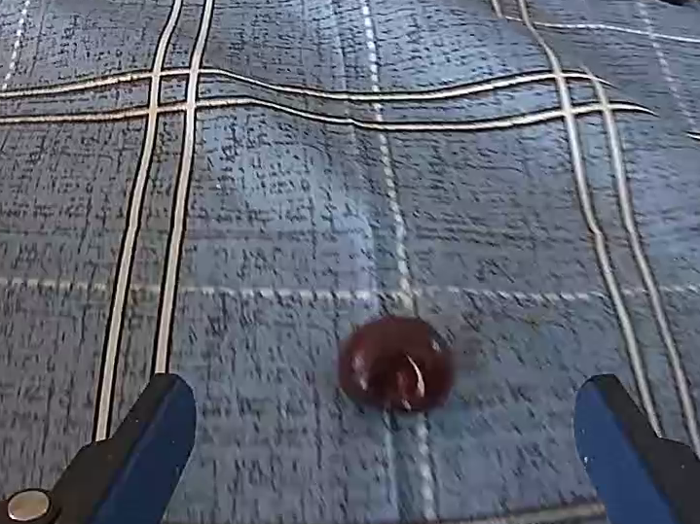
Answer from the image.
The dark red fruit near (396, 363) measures 3 cm across.
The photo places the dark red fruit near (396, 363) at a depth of 14 cm.
